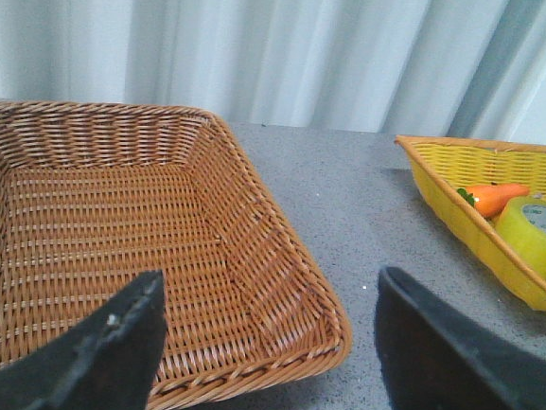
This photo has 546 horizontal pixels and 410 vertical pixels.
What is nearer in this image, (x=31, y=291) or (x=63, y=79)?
(x=31, y=291)

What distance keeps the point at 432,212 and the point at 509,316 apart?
163mm

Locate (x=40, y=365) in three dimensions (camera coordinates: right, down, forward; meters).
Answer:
(-0.034, 0.023, 0.069)

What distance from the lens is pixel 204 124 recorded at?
1.599 feet

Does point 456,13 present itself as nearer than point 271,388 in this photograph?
No

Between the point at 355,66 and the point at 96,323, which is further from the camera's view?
the point at 355,66

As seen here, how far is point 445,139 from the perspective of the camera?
608 mm

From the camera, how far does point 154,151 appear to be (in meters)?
0.486

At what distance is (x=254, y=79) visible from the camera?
0.683 m

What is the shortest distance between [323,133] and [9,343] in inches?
20.17

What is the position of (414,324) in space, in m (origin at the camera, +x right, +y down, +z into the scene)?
(0.027, 0.023, 0.090)

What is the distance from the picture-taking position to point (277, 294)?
0.339m

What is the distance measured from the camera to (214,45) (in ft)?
1.999

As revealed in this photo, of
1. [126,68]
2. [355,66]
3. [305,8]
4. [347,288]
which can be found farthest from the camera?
[355,66]

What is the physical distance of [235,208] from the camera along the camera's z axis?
0.407m

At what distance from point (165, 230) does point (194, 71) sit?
12.23 inches

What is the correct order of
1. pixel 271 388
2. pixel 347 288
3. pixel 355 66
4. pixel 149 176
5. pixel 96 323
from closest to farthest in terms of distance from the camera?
pixel 96 323 → pixel 271 388 → pixel 347 288 → pixel 149 176 → pixel 355 66

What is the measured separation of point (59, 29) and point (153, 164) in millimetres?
239

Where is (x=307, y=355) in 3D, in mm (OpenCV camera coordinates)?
(19, 86, 270)

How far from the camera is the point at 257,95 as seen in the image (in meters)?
0.701

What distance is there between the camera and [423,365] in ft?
0.286

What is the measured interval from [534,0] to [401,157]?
328 millimetres
